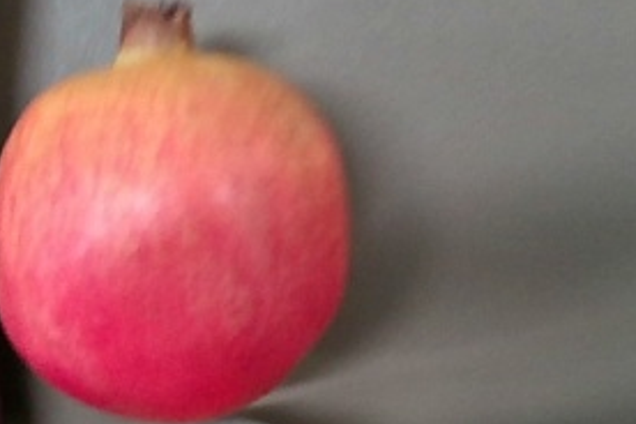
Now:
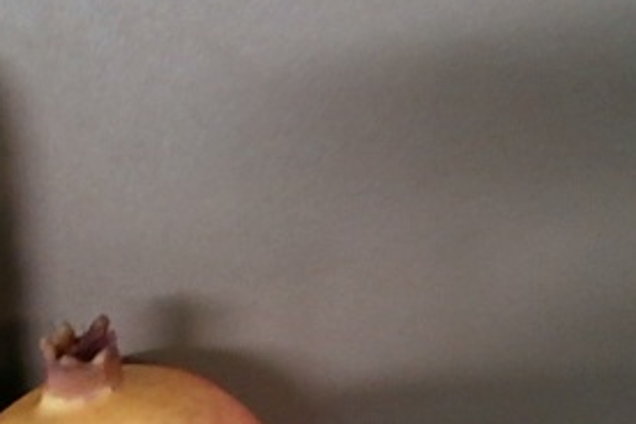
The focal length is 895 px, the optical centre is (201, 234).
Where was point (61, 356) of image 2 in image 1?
[137, 17]
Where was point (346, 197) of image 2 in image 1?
out of view
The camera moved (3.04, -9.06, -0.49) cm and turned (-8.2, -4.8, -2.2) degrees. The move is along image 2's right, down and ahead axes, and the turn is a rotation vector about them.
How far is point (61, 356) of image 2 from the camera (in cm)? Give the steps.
Same point in image 1: (137, 17)
Lens distortion: small
Without the rotation = (137, 17) rotated by (8.2, 4.8, 2.2) degrees = (222, -125)
Parallax in y = -125 - 356 = -481 px
Pixels from centre = -125 - 234 = -359 px
Depth = (focal length · move down - pixels from centre · move ahead) / parallax = (895 · (-9.06) - (-359) · (-0.49)) / (-481) = (-8108.7 - 175.91) / (-481) = -8284.61 / (-481) = 17.2 cm
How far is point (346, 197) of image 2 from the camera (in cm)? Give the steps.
Same point in image 1: out of view, so can't triangulate
Depth ≈ 19.2 cm
